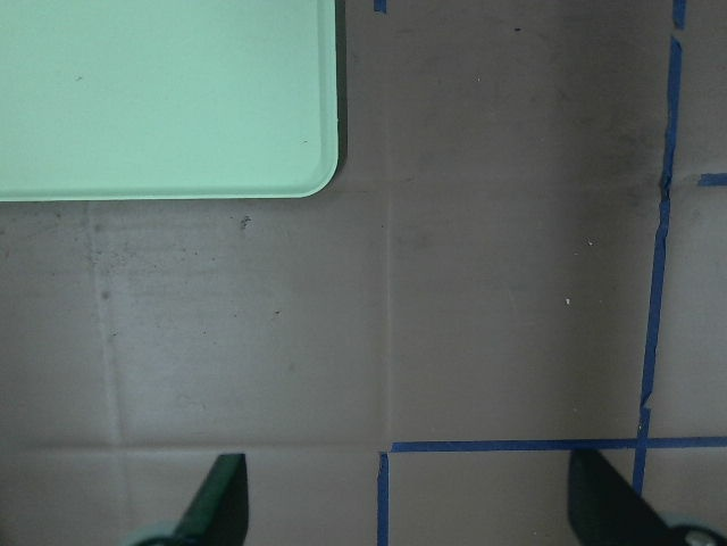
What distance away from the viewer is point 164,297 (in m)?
0.454

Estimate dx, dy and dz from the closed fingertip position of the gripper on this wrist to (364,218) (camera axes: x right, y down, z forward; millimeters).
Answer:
(-16, -102, 283)

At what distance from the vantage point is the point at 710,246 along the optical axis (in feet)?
1.468

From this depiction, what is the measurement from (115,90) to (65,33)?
0.057 m

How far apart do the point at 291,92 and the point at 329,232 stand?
11.7 cm

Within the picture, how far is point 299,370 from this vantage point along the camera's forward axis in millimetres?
467

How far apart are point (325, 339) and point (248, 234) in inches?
4.42

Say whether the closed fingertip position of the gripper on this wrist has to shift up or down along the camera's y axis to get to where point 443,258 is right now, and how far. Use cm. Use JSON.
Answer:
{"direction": "up", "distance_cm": 6.9}

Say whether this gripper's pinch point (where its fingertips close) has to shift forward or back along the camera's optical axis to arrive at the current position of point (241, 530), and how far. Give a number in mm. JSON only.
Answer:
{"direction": "back", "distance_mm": 21}

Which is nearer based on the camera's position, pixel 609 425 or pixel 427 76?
pixel 427 76

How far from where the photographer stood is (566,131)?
430 millimetres

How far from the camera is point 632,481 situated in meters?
0.489

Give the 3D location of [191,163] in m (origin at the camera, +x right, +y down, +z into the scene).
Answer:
(-0.147, -0.087, 0.432)

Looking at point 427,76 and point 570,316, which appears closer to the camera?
point 427,76

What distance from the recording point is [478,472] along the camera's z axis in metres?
0.486

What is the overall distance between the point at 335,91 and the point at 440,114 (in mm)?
86

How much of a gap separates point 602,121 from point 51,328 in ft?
1.642

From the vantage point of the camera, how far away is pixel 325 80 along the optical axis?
42.1 cm

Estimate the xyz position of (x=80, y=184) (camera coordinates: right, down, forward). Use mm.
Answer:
(-240, -70, 434)

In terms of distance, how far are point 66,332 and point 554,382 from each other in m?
0.434

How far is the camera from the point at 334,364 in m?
0.466

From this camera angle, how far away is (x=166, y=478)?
0.486 metres

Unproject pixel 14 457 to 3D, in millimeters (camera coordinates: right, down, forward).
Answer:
(-329, 174, 481)

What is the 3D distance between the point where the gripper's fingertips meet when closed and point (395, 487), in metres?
0.359
